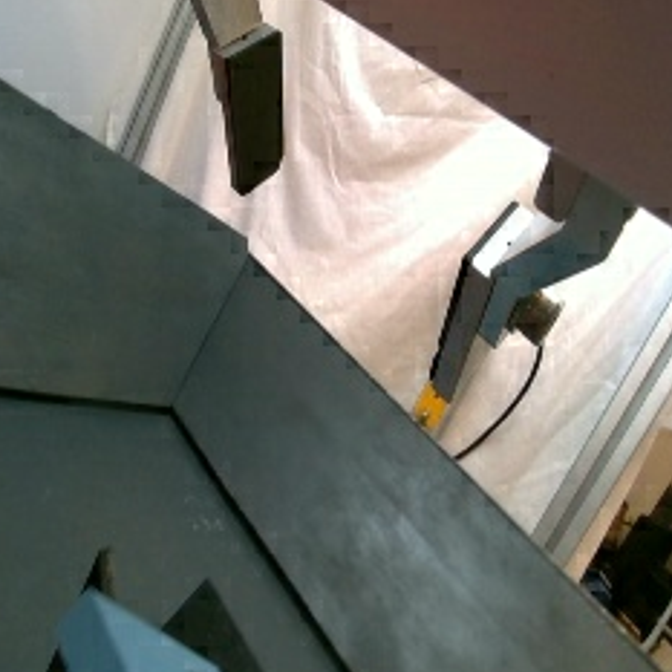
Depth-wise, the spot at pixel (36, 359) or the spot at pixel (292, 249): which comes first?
The spot at pixel (36, 359).
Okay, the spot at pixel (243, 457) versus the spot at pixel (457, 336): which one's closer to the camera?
The spot at pixel (457, 336).
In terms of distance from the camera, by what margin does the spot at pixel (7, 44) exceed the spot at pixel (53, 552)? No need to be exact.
Approx. 51 centimeters.
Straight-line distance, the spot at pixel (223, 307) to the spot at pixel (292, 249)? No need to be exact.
Approx. 20 centimeters.
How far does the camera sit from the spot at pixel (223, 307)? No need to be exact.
Approx. 60 centimeters.
